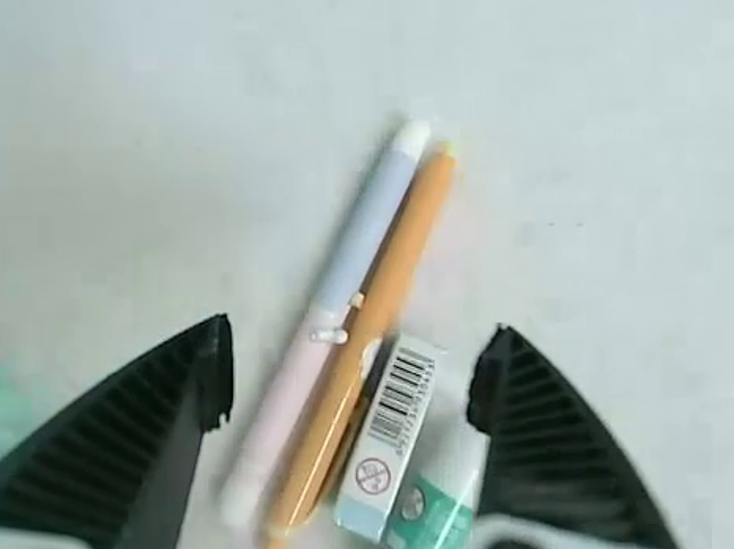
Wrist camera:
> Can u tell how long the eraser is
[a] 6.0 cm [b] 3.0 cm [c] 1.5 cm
a
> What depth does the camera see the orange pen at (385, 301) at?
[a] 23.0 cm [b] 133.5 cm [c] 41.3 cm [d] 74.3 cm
a
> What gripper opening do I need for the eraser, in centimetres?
1.6 cm.
